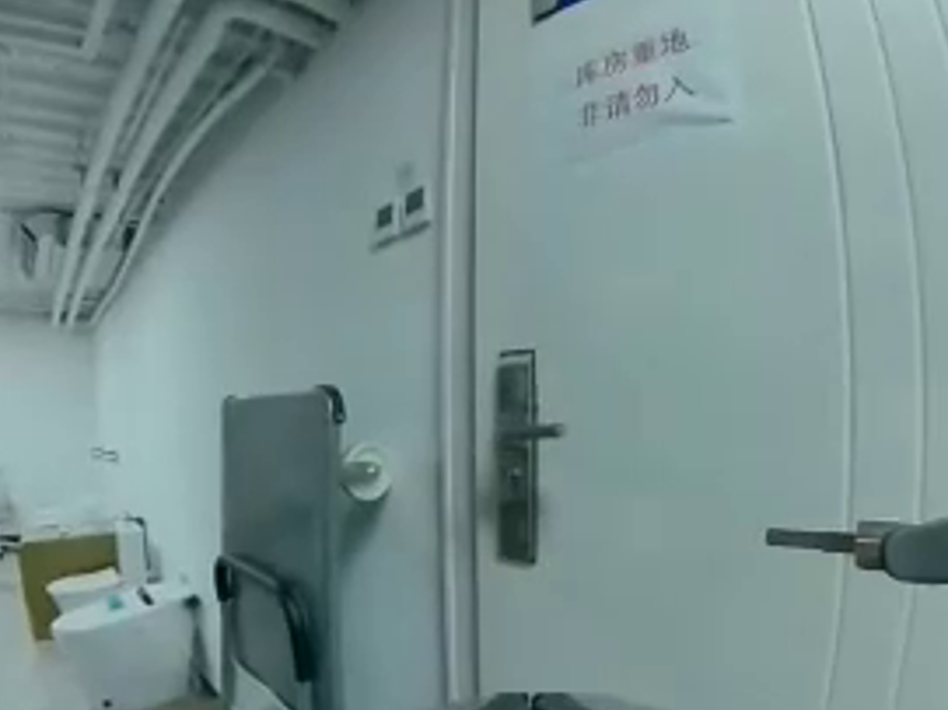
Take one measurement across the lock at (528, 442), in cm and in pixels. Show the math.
Real size ≈ 33.6 cm
Opposite edges: (528, 351), (528, 564)
Size in the image = 564 − 351 = 213 px
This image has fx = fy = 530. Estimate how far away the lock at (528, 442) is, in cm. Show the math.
Distance from the camera = focal length × real size ÷ size in the image = 530 × 33.6 ÷ 213 = 83.6 cm
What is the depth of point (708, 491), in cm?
64.1
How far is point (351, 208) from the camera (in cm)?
121.1
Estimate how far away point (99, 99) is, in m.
1.72
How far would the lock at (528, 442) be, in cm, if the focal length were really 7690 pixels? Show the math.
Distance from the camera = focal length × real size ÷ size in the image = 7690 × 33.6 ÷ 213 = 1213.1 cm
